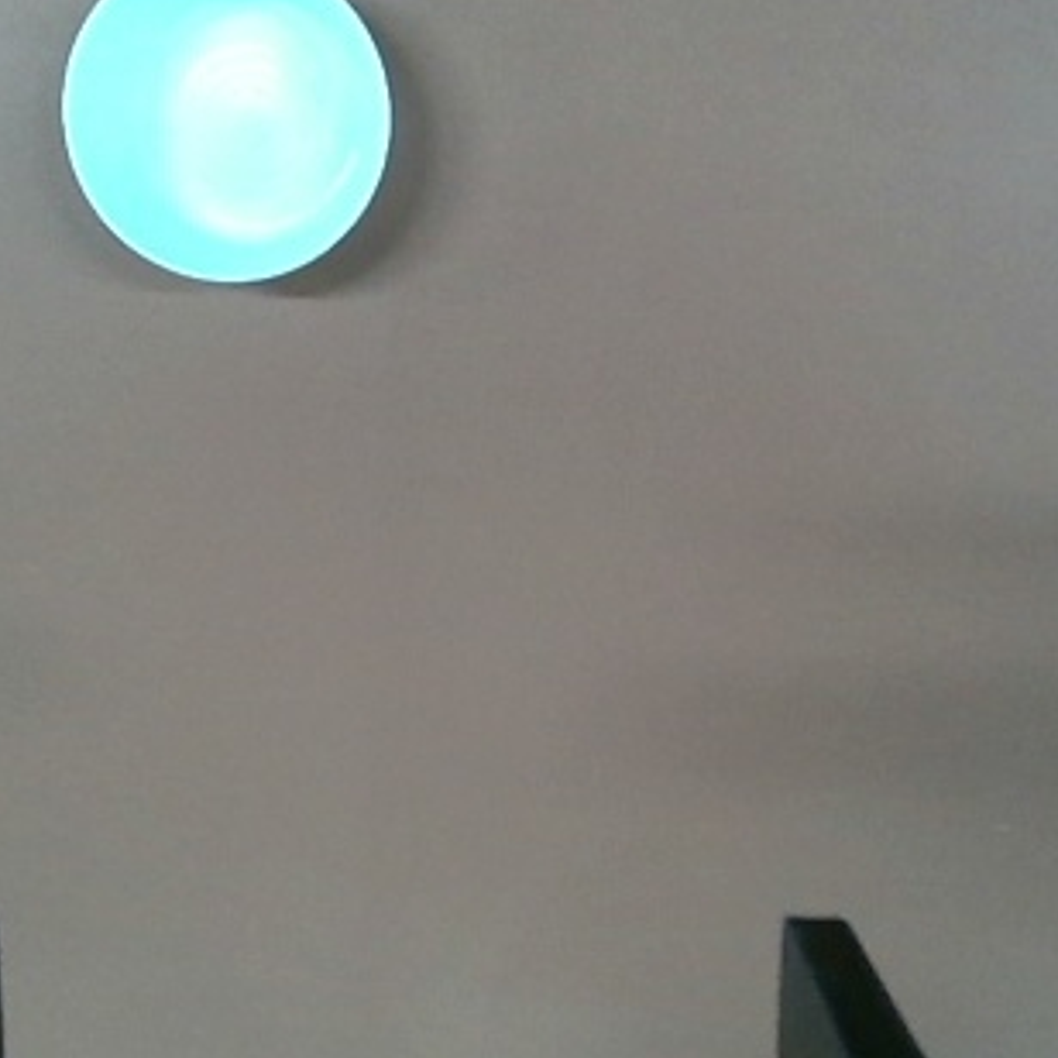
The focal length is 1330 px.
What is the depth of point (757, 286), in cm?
52.4
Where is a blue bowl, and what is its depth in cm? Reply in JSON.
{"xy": [224, 94], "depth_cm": 50.7}
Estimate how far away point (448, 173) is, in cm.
52.0
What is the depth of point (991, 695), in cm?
55.2
